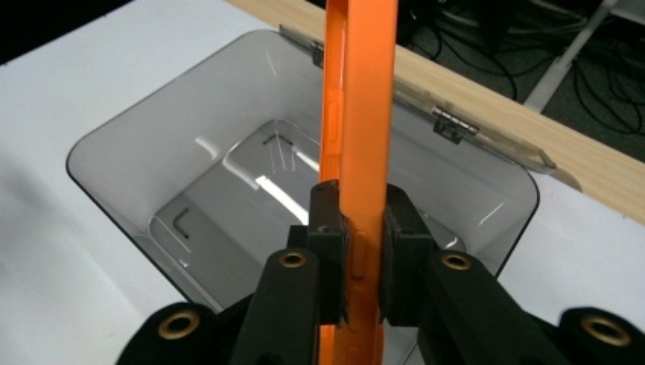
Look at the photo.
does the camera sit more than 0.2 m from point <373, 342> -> no
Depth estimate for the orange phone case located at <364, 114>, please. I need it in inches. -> 3.0 in
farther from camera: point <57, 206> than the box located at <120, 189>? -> yes
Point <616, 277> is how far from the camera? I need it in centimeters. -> 25.3 cm
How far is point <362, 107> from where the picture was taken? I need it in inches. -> 3.0 in
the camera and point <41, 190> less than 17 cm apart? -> no
